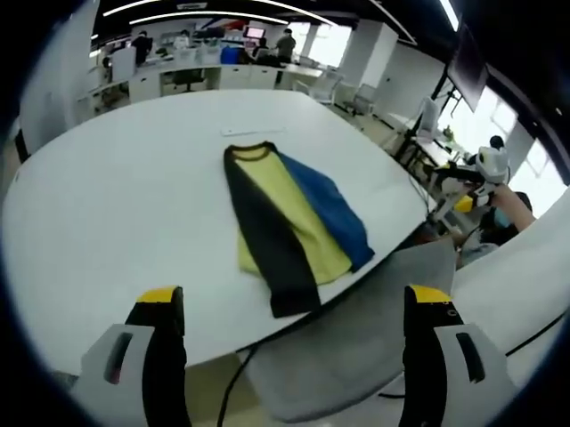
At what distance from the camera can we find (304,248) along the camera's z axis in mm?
372

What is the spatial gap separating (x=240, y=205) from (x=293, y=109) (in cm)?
73.3

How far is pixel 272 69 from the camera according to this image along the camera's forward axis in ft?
6.758

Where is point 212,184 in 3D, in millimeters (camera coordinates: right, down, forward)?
(-192, -59, 421)

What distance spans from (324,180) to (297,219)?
0.170 m

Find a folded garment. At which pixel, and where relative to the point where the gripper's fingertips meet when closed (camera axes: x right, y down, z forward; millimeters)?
[289,223], offset (-3, -21, 266)

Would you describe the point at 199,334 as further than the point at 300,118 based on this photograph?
No

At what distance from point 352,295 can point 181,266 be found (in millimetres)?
329

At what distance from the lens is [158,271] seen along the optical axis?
25.7 cm

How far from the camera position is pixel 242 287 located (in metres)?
0.291

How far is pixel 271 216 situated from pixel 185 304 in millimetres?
238

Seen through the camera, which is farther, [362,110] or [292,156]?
[362,110]

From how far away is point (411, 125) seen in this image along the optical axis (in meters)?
1.967

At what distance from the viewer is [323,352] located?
0.243 metres

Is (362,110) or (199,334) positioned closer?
(199,334)

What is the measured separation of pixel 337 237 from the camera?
390mm

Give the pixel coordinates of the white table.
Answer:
[117,205]

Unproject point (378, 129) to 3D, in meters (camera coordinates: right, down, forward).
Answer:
(2.030, -1.883, 3.839)

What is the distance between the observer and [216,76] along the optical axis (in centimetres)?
188.4
